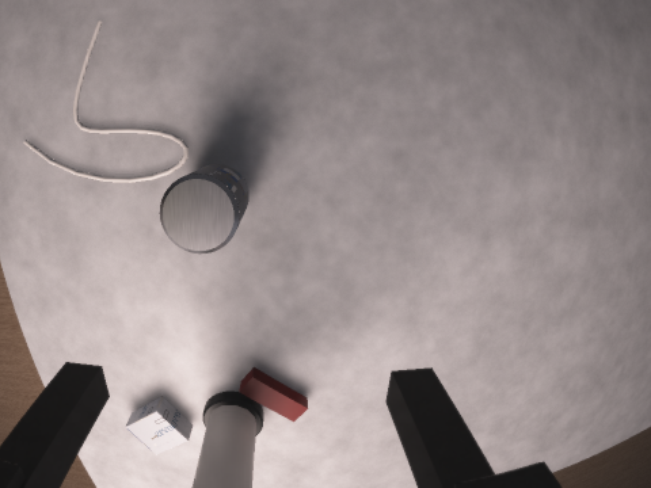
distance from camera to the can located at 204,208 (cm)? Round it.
Approximately 32 cm.
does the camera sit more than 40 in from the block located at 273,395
No
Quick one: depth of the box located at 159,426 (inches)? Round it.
Roughly 19 in.
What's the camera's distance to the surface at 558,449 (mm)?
Close to 650 mm.
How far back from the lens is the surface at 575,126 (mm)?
It's about 451 mm away.
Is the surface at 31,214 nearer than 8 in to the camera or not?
No
